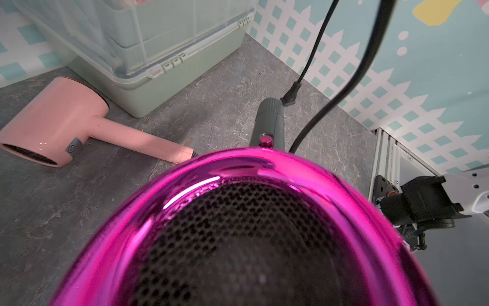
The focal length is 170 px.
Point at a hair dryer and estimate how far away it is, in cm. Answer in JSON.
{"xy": [46, 134], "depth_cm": 22.6}
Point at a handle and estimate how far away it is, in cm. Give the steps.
Pixel: (107, 131)
Opposite edges: (136, 151), (143, 132)
Apparent size = sqrt((143 - 136)^2 + (151 - 132)^2) = 20 px
Real size ≈ 3.2 cm
Distance from the camera = focal length * real size / apparent size = 170 * 3.2 / 20 = 27.2 cm
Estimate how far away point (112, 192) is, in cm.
27.2
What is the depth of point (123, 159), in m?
0.300
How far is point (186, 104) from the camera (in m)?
0.395
